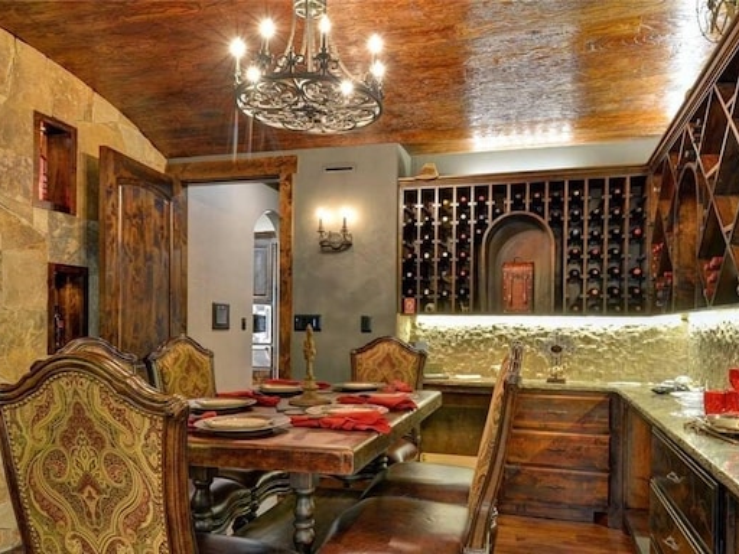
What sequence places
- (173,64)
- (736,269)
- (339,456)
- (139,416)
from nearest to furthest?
(139,416)
(339,456)
(736,269)
(173,64)

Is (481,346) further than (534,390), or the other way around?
(481,346)

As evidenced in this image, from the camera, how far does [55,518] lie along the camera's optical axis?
1.54 metres

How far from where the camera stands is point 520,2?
2.81m

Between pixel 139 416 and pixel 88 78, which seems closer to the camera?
pixel 139 416

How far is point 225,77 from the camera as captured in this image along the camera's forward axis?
367 cm

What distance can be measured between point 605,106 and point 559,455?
2.29m

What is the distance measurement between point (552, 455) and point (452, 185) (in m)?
2.03

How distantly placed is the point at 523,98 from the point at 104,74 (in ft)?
8.90

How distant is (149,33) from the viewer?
10.7 feet

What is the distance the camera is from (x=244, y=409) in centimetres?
248

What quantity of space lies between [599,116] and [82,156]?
11.5ft

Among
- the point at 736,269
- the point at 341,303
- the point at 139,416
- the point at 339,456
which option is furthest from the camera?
the point at 341,303

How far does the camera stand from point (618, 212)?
399 centimetres

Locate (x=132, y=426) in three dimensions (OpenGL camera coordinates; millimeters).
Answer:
(-581, -366, -1413)

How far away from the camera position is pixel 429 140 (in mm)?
4350

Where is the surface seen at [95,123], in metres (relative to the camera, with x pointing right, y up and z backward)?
(-1.86, 1.05, -3.93)

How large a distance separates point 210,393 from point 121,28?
2109 millimetres

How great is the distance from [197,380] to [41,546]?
168 centimetres

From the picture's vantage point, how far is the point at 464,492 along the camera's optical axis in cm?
244

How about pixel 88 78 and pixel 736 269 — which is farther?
pixel 88 78

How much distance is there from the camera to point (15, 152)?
328 centimetres

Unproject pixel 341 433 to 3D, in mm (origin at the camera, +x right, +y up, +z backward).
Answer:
(-97, -543, -1993)
